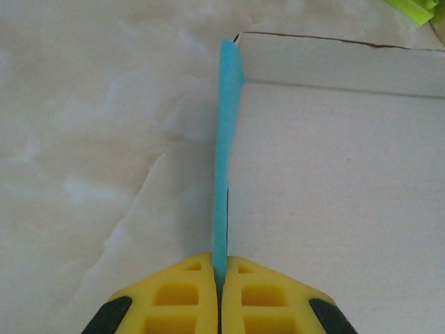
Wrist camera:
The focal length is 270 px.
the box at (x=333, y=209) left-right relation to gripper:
right
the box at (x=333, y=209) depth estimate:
5in
